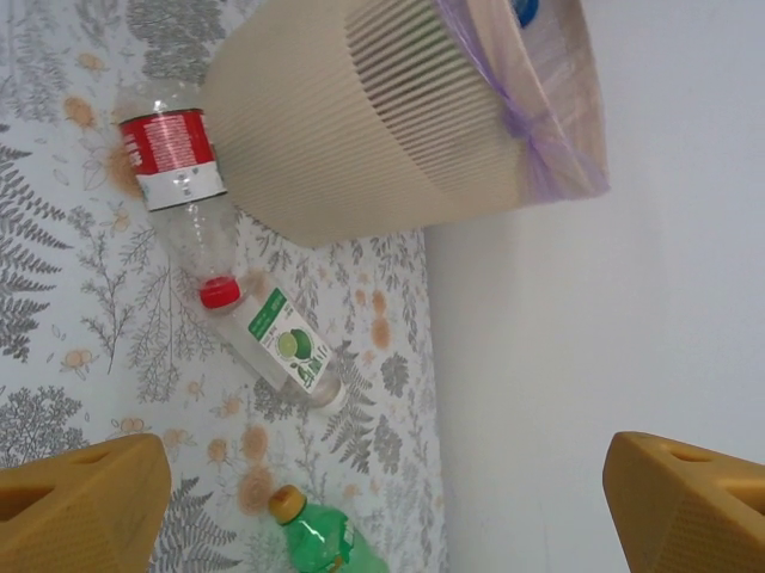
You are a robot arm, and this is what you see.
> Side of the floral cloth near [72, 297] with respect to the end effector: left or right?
Pretty sure it's left.
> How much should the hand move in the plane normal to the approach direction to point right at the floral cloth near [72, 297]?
The gripper should go 21.8cm to the left and 8.0cm down.
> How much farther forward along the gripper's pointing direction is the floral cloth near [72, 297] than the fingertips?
About 21.9cm along the axis.
